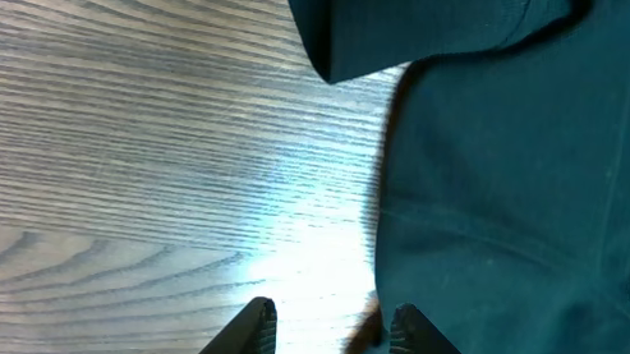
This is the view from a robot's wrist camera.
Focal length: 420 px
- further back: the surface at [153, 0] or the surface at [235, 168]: The surface at [235, 168]
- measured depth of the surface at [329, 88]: 165 millimeters
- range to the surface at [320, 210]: 191 millimeters
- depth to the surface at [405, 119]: 171 millimeters
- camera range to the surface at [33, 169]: 179 millimeters
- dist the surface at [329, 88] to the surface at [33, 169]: 128 millimeters
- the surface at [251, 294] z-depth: 214 millimeters
